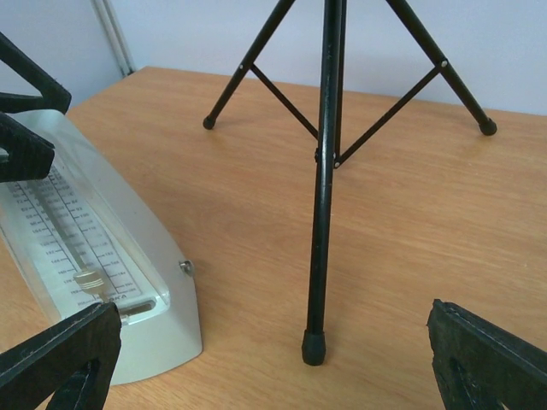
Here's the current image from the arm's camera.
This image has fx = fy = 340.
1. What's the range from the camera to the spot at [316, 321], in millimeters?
about 252 millimetres
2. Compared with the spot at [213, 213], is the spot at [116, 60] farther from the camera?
yep
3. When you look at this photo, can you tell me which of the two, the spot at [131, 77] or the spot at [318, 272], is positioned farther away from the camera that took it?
the spot at [131, 77]
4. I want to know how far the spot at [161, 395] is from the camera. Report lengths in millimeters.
about 254 millimetres
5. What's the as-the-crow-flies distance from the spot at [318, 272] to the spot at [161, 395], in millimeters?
about 152 millimetres
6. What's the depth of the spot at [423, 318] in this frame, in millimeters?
about 278 millimetres
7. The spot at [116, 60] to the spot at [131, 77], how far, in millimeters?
about 89 millimetres
